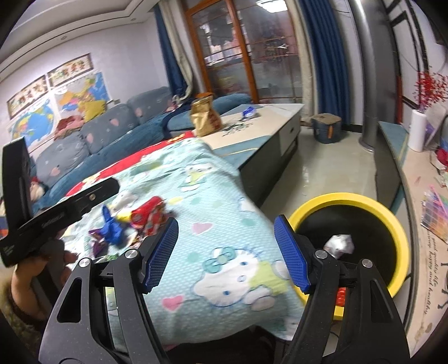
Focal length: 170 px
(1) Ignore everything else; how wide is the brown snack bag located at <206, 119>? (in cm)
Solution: About 17.8 cm
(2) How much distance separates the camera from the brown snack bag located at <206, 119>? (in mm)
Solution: About 1073 mm
